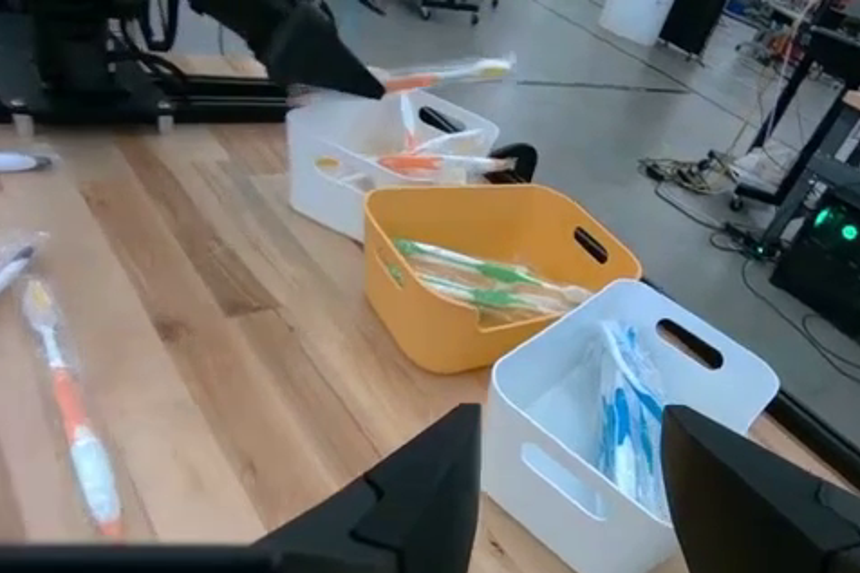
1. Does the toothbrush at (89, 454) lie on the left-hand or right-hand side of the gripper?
left
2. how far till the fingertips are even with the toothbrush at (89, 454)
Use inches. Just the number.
6.3
